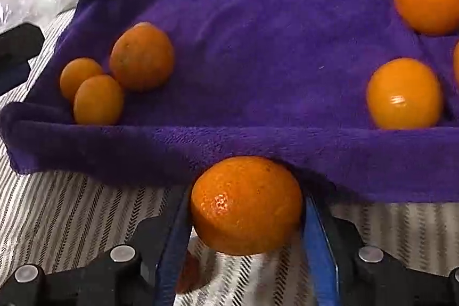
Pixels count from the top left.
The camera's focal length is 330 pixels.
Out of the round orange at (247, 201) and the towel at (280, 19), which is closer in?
round orange

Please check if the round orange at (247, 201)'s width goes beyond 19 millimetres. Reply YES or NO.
YES

